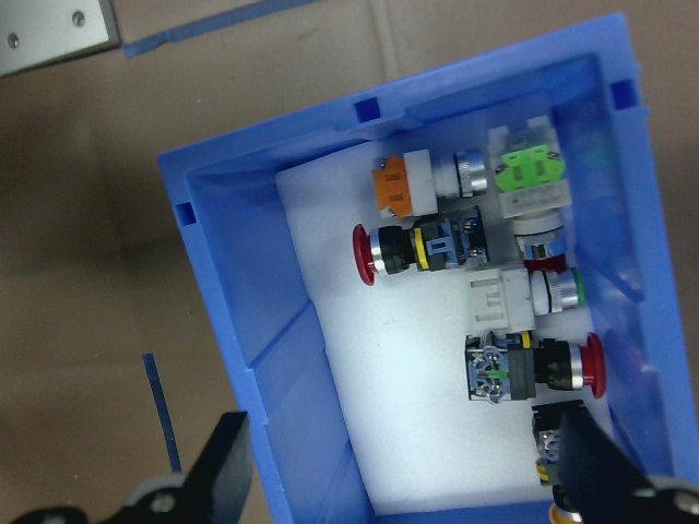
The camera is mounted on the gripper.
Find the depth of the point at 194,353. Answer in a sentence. It's 0.399 m away.
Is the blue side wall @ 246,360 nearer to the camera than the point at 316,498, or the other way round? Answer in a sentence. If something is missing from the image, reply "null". The blue side wall @ 246,360 is in front.
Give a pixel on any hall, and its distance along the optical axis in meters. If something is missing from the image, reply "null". null
